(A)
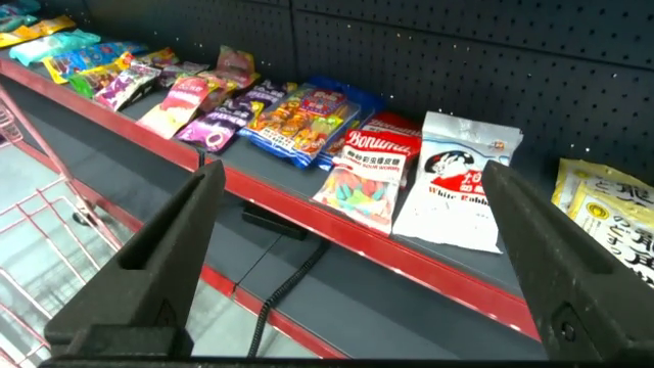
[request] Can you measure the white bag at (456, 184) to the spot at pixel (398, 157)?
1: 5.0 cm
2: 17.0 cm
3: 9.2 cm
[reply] 3
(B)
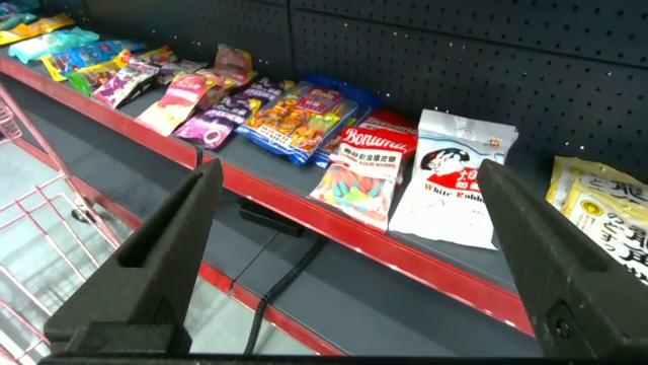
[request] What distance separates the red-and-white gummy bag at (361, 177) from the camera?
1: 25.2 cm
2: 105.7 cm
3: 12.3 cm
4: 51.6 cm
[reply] 4
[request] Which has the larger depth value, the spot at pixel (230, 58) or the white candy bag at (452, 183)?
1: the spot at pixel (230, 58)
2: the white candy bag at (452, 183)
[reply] 1
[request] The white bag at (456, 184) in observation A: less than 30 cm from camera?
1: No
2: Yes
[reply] 1
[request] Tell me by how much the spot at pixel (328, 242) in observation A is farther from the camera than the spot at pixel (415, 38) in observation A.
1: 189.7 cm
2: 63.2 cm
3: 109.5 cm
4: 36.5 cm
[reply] 4
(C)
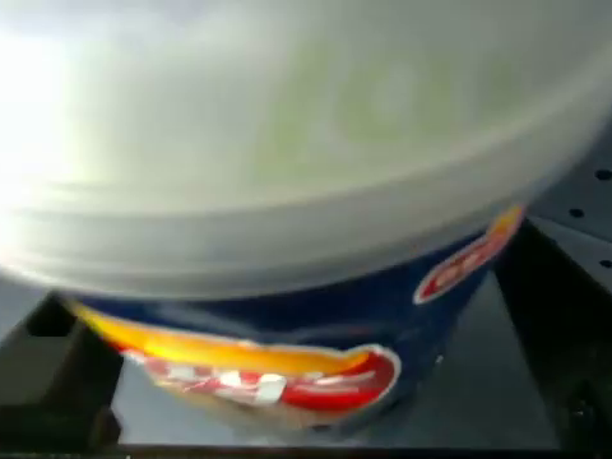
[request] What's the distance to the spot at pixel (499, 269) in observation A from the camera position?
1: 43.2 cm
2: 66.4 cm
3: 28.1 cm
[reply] 1
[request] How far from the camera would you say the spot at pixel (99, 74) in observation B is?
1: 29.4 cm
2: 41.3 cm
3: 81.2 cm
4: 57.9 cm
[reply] 3
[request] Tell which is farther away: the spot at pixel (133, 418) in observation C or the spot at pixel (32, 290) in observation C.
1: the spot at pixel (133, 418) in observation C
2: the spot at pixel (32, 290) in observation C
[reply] 2
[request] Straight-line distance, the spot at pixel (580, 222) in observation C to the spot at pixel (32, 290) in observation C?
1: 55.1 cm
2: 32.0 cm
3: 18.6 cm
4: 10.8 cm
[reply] 2
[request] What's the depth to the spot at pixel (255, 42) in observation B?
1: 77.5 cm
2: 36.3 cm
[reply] 1
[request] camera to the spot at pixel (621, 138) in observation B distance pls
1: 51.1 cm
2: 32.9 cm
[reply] 1
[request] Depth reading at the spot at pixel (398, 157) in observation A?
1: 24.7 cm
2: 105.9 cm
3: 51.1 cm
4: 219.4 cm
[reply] 3
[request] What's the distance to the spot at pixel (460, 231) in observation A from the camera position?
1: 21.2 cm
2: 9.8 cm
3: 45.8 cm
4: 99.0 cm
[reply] 3
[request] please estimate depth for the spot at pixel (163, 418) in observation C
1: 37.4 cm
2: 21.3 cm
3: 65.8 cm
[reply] 2
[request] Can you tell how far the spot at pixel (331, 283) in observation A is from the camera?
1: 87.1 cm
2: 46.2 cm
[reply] 1
